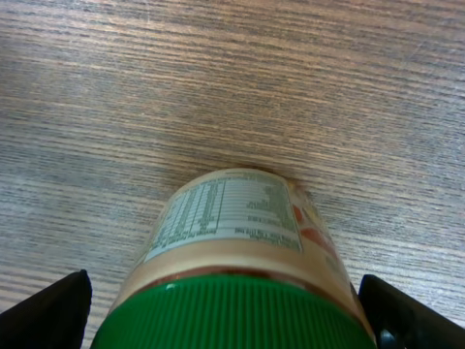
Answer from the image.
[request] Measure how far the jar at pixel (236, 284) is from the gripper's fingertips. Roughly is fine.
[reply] about 0.04 meters
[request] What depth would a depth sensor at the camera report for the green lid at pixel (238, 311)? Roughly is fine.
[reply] about 0.06 meters
